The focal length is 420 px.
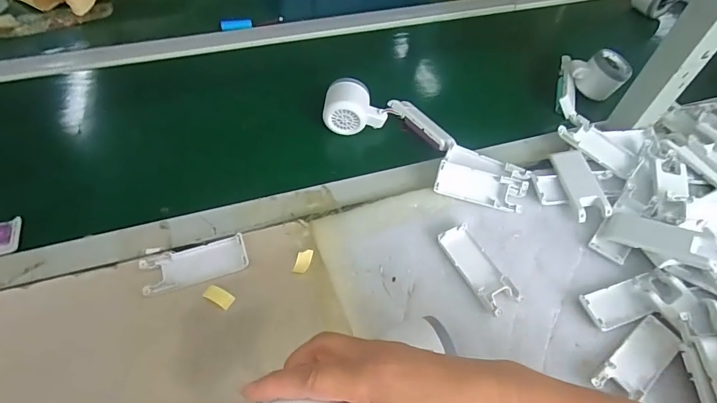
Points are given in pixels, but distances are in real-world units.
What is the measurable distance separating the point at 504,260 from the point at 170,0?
76.7 cm

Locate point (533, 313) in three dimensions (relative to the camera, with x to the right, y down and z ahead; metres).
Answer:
(0.181, 0.116, 0.437)

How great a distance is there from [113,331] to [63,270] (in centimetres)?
9.6

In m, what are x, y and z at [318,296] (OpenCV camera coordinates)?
(-0.041, 0.099, 0.439)

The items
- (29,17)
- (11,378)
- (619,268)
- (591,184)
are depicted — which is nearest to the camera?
(11,378)

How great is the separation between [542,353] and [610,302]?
9.5 cm

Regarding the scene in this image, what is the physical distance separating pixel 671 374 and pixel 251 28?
727 mm

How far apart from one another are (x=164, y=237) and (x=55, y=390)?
167 millimetres

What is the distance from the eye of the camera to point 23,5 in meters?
0.701

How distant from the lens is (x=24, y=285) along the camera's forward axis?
0.427m

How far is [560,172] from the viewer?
526 mm

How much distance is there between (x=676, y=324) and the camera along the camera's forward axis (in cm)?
41.4

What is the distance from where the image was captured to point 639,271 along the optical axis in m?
0.458

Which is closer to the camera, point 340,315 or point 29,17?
point 340,315

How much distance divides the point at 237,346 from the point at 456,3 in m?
0.697

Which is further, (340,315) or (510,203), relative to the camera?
(510,203)

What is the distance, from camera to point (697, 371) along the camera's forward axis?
0.382 meters

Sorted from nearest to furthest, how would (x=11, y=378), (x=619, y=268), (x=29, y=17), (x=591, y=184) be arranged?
(x=11, y=378) → (x=619, y=268) → (x=591, y=184) → (x=29, y=17)

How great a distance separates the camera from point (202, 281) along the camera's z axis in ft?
1.433

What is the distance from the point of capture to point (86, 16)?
0.691 m

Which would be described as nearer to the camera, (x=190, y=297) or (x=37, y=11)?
(x=190, y=297)

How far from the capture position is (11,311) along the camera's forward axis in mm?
413

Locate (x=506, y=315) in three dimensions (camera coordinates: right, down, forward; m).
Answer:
(0.151, 0.116, 0.432)
